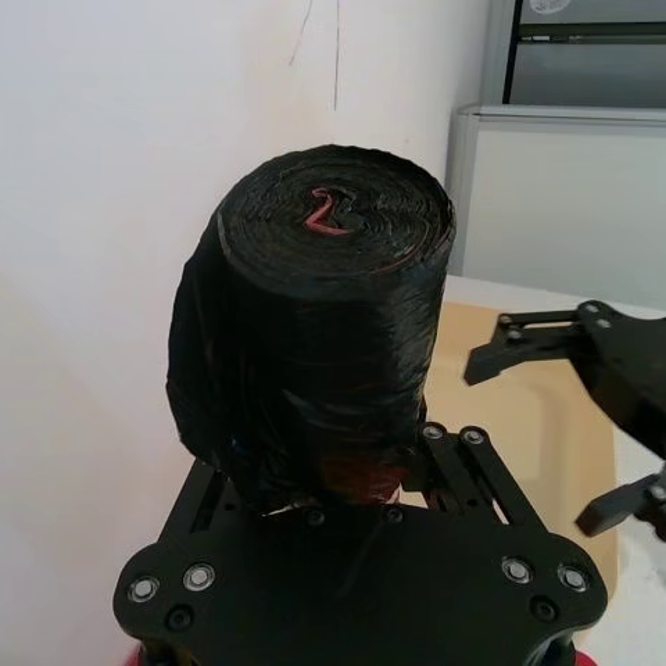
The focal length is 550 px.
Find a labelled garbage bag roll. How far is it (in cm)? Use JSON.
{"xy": [307, 304], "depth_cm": 8.6}
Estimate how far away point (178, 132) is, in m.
0.33
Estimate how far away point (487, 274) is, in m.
1.40
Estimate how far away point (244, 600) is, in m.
0.10
